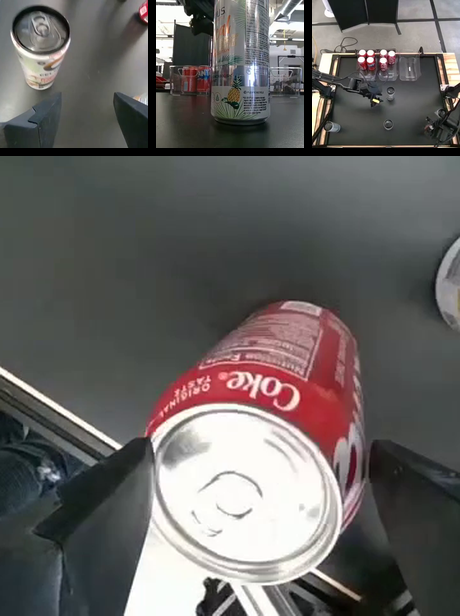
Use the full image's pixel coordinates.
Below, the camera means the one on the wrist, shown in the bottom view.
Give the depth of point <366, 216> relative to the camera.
About 7.7 in
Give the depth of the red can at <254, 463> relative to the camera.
About 4.0 in
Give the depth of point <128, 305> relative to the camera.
About 8.6 in
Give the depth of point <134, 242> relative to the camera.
About 8.1 in
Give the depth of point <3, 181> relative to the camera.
About 7.9 in
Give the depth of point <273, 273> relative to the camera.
About 8.2 in
